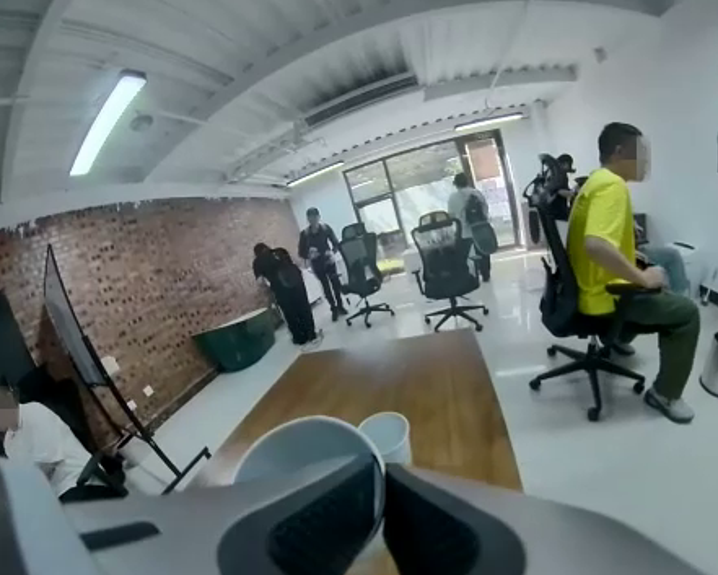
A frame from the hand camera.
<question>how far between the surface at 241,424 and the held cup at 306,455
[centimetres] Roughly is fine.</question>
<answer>58</answer>
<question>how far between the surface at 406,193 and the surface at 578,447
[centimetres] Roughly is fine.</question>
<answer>547</answer>
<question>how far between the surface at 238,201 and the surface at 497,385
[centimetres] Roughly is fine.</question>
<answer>479</answer>
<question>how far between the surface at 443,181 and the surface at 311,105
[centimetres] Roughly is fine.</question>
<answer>326</answer>
